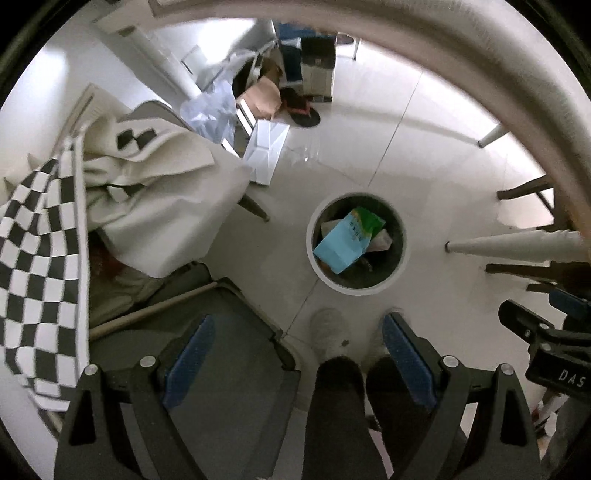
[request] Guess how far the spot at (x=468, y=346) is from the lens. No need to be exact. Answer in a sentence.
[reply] It's roughly 0.70 m from the lens.
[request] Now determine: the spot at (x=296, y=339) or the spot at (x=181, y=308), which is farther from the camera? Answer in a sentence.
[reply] That's the spot at (x=296, y=339).
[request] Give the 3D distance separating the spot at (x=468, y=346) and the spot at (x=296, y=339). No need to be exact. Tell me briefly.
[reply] 0.74 m
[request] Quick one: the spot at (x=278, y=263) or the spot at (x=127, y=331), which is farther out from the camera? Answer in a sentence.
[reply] It would be the spot at (x=278, y=263).
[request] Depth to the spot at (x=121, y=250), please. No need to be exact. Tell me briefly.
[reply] Depth: 0.33 m.
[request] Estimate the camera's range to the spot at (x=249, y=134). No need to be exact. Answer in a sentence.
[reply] That's 0.78 m.
